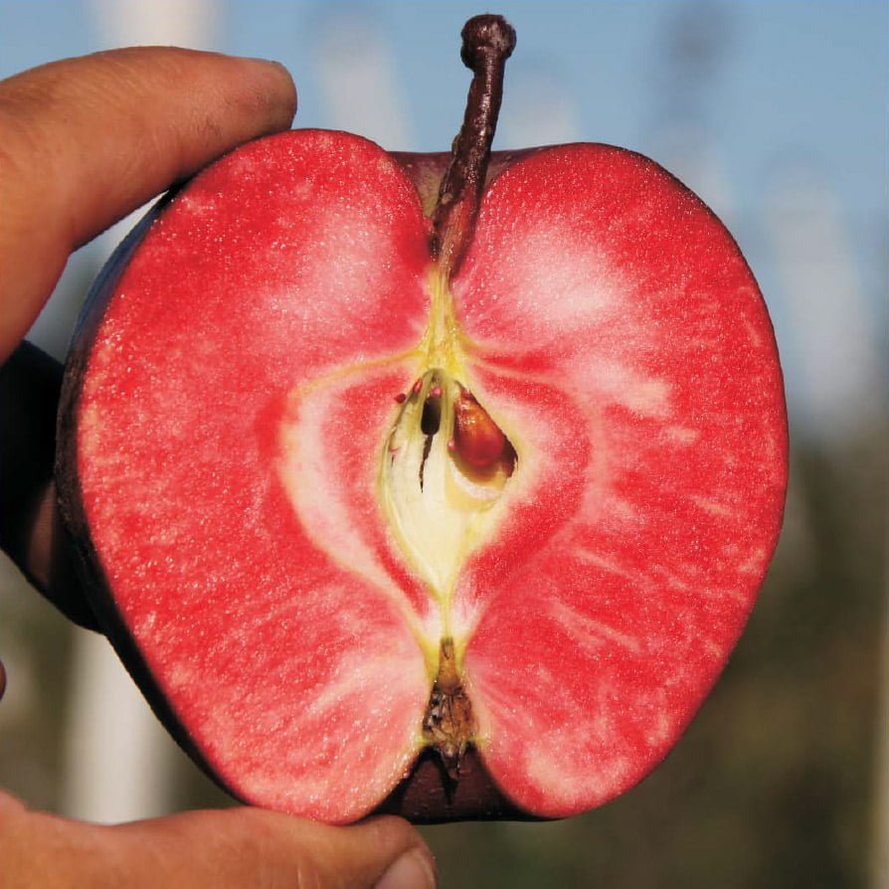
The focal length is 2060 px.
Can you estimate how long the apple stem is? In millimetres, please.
26 mm.

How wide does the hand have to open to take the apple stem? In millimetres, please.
3 mm.

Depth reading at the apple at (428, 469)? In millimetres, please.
213 mm.

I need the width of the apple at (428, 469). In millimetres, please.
72 mm.

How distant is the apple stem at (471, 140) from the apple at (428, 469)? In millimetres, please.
34 mm.

